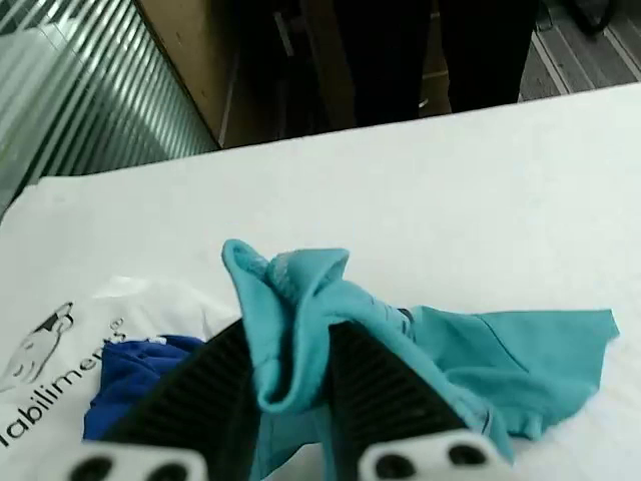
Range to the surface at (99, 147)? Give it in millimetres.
approx. 957 mm
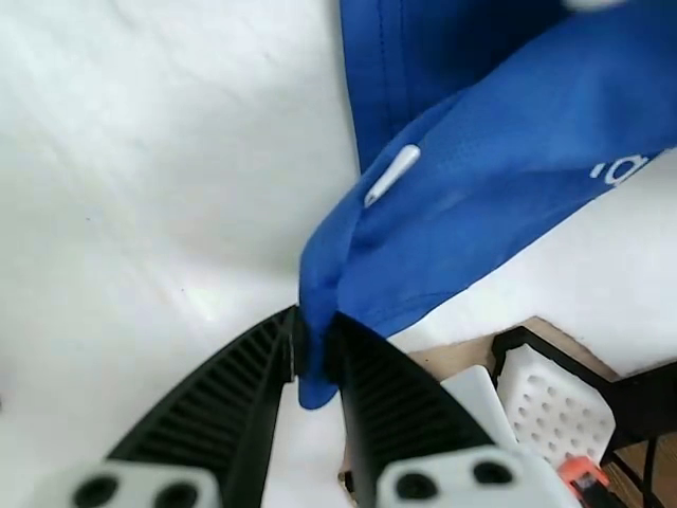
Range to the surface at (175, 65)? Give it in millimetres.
approx. 171 mm
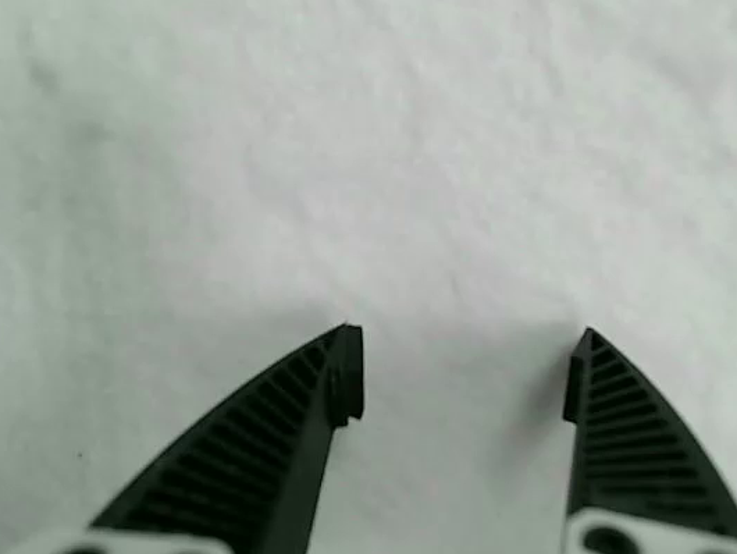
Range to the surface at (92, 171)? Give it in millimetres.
approx. 177 mm
